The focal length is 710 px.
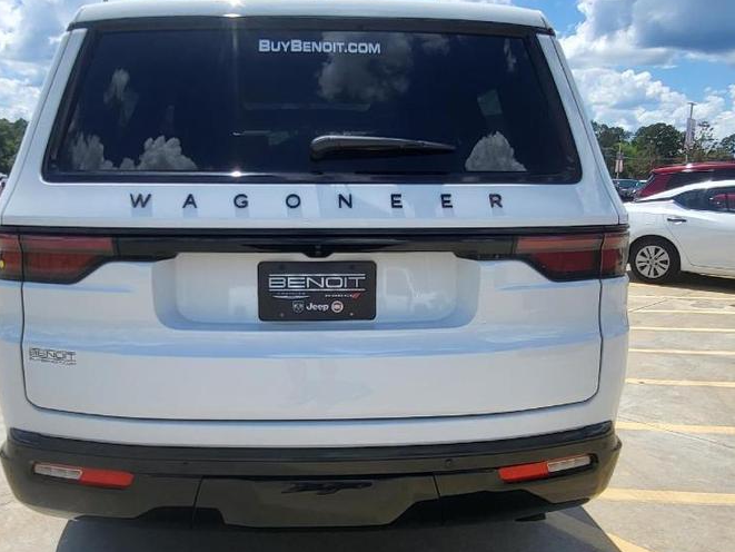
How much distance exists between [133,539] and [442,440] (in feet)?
5.37

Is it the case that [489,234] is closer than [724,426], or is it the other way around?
[489,234]

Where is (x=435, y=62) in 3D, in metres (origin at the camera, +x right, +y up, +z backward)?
(0.22, 0.69, -2.31)

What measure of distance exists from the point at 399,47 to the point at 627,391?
3.81 meters

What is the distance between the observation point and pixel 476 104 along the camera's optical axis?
226cm

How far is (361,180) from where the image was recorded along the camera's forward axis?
6.87 feet

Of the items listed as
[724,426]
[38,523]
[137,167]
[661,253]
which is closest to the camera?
[137,167]

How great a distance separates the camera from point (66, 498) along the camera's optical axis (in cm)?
212

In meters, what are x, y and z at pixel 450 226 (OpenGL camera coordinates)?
(0.24, 0.14, -2.08)

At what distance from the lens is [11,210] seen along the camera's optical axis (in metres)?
2.03

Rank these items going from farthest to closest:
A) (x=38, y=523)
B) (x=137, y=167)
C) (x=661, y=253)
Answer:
(x=661, y=253), (x=38, y=523), (x=137, y=167)

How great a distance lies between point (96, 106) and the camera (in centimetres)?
218

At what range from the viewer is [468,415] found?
2.12m

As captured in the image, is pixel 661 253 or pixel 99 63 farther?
pixel 661 253

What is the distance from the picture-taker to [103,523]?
2.18 meters

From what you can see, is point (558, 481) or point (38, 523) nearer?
point (558, 481)

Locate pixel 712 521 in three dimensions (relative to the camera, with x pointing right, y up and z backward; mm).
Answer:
(1574, -1121, -3346)

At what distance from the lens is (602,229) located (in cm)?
223

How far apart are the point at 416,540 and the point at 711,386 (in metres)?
3.39

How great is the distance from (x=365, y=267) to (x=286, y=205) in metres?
0.29

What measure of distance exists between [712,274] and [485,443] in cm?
891

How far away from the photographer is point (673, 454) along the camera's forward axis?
413cm

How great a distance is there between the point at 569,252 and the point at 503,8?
0.87m
